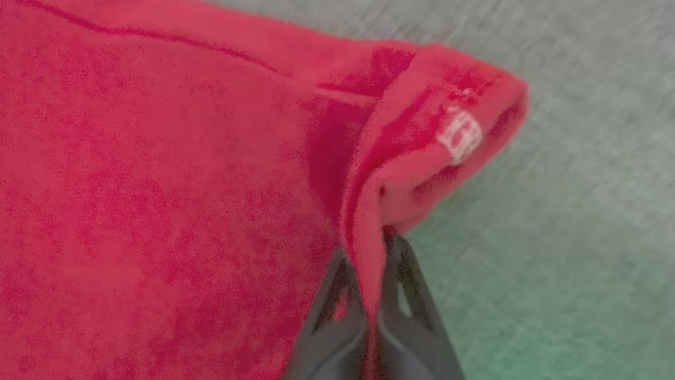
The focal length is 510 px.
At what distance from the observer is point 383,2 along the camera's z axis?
0.368 feet

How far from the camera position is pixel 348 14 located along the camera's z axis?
0.366 ft

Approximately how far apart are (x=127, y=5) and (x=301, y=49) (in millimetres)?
41

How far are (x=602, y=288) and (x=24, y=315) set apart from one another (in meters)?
0.128

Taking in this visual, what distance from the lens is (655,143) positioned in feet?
0.369

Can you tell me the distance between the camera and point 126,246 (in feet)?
0.374

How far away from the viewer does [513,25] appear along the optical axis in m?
0.113

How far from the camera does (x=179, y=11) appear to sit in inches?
4.40

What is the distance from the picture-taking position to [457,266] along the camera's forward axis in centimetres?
10.8

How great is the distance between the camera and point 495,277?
108 mm

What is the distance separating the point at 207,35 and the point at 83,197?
46mm

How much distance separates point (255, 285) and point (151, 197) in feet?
0.099

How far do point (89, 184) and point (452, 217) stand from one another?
8.1 cm

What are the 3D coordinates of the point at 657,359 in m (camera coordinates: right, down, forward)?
(0.070, 0.037, 0.109)

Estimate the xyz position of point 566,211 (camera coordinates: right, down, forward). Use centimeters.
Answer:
(5.1, 0.5, 11.0)

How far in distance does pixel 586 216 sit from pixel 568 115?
23 mm

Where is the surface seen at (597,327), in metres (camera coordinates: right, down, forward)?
(0.057, 0.030, 0.109)

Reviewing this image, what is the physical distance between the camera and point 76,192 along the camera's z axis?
0.377 ft
